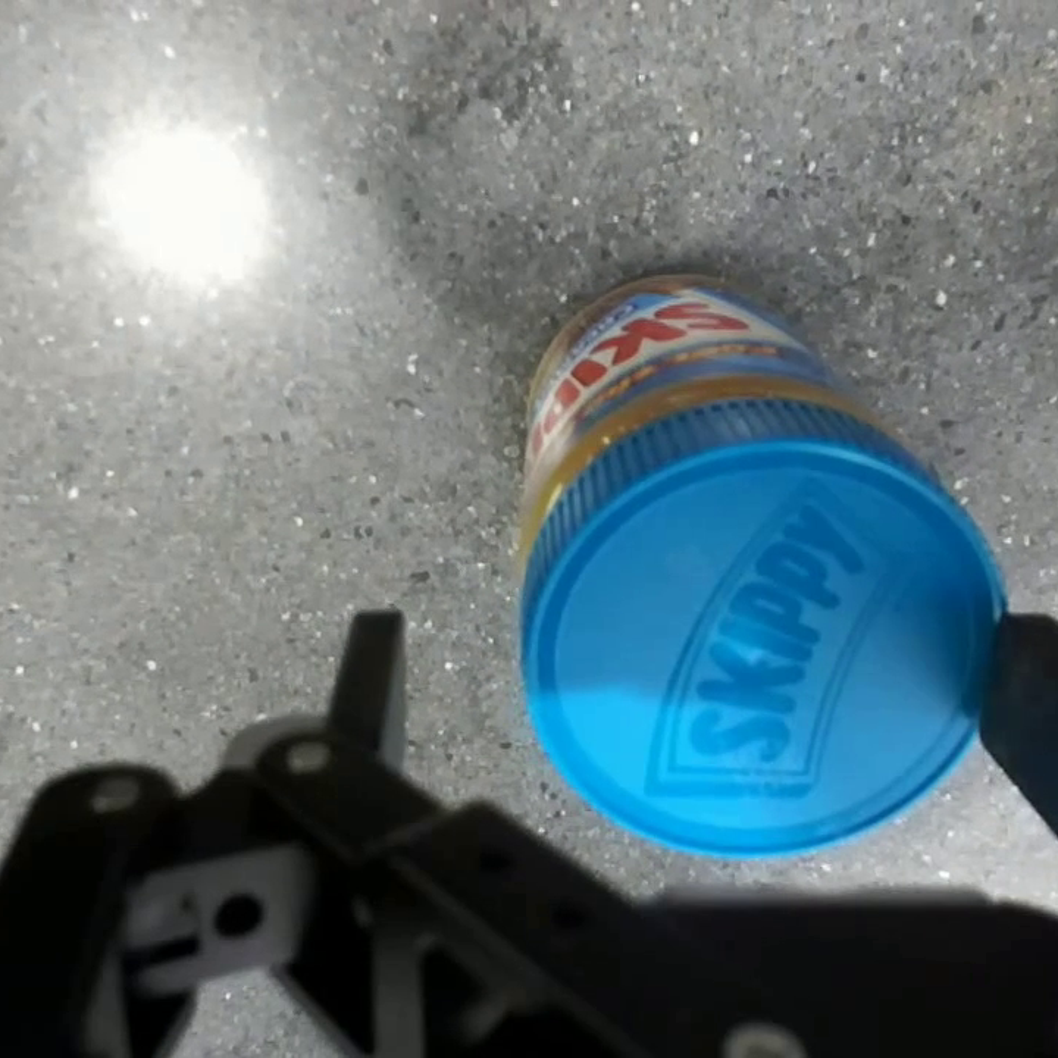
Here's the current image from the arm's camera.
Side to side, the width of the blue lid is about 6.9 cm.
